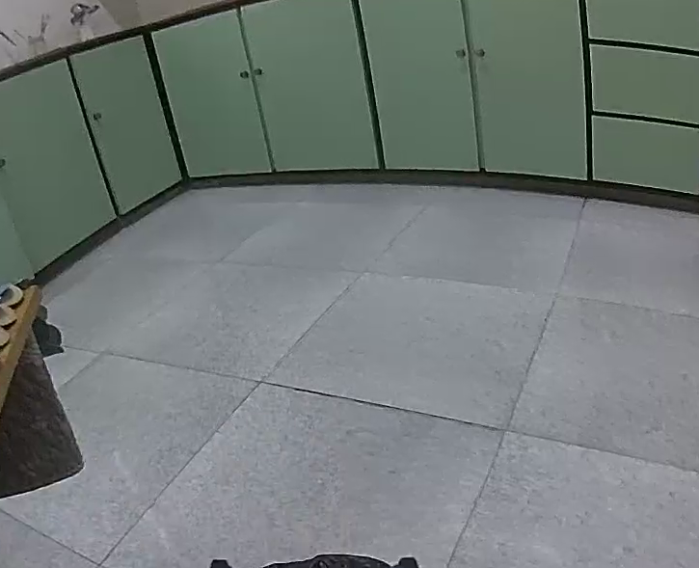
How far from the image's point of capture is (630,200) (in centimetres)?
177.0

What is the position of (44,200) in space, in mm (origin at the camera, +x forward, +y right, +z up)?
(1891, -1051, 344)

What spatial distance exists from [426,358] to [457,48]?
113.5 cm

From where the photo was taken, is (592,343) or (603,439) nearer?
(603,439)

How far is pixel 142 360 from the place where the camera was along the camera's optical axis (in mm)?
1316

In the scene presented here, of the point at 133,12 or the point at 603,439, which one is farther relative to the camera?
the point at 133,12

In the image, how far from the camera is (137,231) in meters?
2.195

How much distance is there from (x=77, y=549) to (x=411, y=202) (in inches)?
58.23

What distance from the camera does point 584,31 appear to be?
158.4 cm

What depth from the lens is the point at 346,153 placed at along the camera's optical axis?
7.120ft

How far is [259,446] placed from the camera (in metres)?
0.993

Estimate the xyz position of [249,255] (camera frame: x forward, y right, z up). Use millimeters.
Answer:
(1753, -294, 90)

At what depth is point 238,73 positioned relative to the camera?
7.177 ft

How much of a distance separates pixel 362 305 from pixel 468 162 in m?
0.850

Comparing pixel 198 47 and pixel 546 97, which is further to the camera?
pixel 198 47

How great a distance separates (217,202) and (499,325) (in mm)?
1441

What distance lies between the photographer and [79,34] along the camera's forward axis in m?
2.482

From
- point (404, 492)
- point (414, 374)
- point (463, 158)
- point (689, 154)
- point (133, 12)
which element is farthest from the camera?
point (133, 12)

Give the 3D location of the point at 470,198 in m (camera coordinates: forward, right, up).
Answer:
(1.918, 0.392, 0.291)

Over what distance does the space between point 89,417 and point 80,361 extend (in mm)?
272

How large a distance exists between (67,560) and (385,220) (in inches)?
52.60

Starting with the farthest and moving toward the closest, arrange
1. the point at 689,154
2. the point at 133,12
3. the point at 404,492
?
the point at 133,12 > the point at 689,154 > the point at 404,492

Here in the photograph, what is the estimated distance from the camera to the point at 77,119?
1991 millimetres
